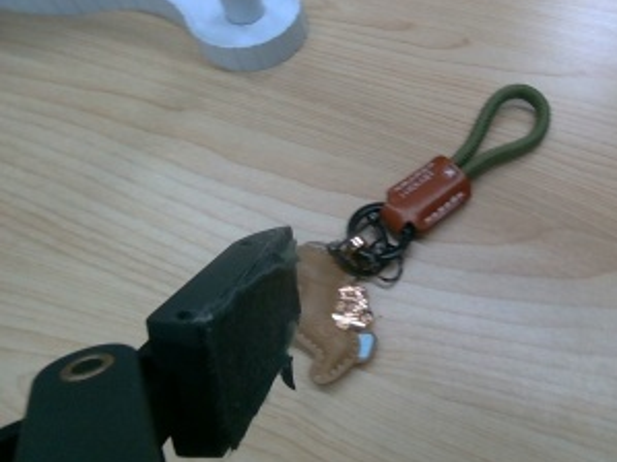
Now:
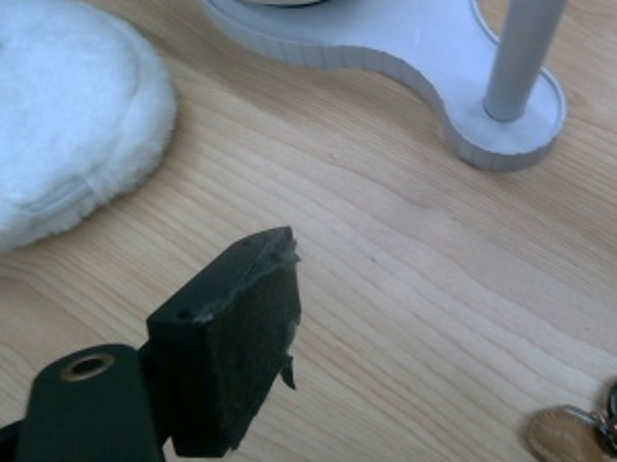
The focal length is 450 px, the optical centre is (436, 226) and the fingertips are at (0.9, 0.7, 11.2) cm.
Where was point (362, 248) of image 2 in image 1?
[116, 152]
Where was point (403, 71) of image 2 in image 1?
[150, 0]
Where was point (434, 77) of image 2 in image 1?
out of view
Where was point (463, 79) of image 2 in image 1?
out of view
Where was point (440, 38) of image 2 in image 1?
out of view
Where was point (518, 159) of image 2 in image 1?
[259, 51]
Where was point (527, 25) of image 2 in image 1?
out of view
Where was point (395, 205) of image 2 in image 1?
[150, 112]
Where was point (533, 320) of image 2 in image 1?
[283, 182]
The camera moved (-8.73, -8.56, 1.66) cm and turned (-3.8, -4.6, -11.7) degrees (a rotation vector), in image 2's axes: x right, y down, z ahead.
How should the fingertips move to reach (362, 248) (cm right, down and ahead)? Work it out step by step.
In image 1: (116, 152)
Lens distortion: small
Without the rotation = (116, 152) rotated by (3.8, 4.6, 11.7) degrees = (186, 68)
Shift in y = 68 − 248 = -180 px
Pixels from centre = 68 − 226 = -158 px
Depth = (focal length × move down − pixels from centre × move ahead) ÷ shift = (450 × (-8.56) − (-158) × 1.66) ÷ (-180) = (-3852 − (-262.28)) ÷ (-180) = -3589.72 ÷ (-180) = 19.9 cm
Right of the camera = (x − centre x) × depth ÷ focal length = (362 − 436) × 19.9 ÷ 450 = -3.3 cm
Down from the camera = (y − centre y) × depth ÷ focal length = (248 − 226) × 19.9 ÷ 450 = 1.0 cm
From the fingertips = (right, down, depth) − fingertips = (-3.3, 1.0, 19.9) − (0.9, 0.7, 11.2) = (-4.2, 0.3, 8.7) cm
Between the fingers? no
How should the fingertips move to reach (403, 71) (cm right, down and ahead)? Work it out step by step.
In image 1: (150, 0)
Lens distortion: small
Without the rotation = (150, 0) rotated by (3.8, 4.6, 11.7) degrees = (242, -78)
Shift in x = 242 − 403 = -161 px
Pixels from centre = 242 − 436 = -194 px
Depth = (focal length × move right − pixels from centre × move ahead) ÷ shift = (450 × (-8.73) − (-194) × 1.66) ÷ (-161) = (-3928.5 − (-322.04)) ÷ (-161) = -3606.46 ÷ (-161) = 22.4 cm
Right of the camera = (x − centre x) × depth ÷ focal length = (403 − 436) × 22.4 ÷ 450 = -1.6 cm
Down from the camera = (y − centre y) × depth ÷ focal length = (71 − 226) × 22.4 ÷ 450 = -7.7 cm
From the fingertips = (right, down, depth) − fingertips = (-1.6, -7.7, 22.4) − (0.9, 0.7, 11.2) = (-2.5, -8.4, 11.2) cm
Between the fingers? no
